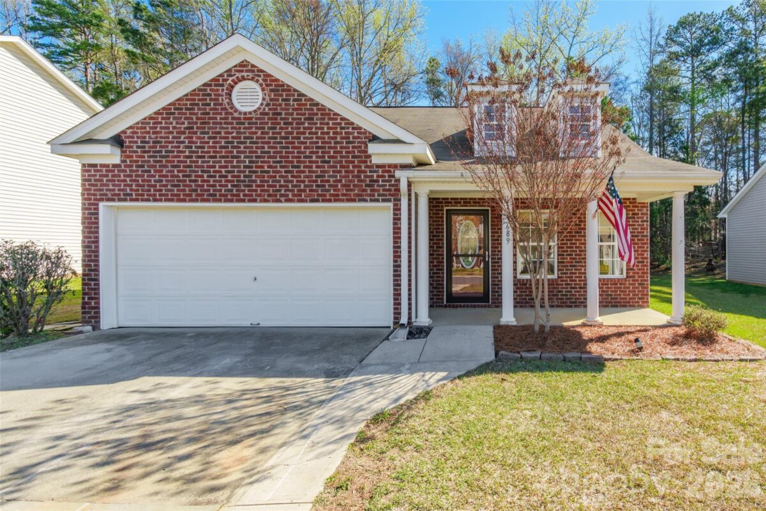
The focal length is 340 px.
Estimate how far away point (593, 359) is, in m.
4.510
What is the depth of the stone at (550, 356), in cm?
462.0
